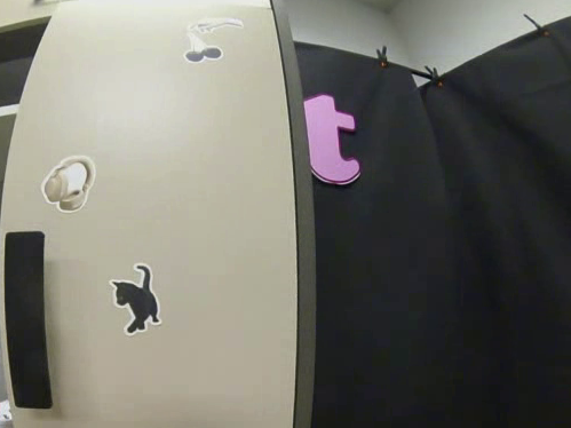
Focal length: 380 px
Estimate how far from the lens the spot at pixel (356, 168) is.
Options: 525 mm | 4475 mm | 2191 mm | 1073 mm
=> 1073 mm
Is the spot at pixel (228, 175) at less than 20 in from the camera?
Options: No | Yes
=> Yes
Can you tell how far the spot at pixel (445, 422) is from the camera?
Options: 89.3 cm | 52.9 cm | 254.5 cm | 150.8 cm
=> 89.3 cm
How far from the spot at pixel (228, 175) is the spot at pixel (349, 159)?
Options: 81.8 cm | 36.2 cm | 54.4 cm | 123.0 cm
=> 81.8 cm
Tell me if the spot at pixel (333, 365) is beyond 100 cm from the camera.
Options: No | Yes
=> No
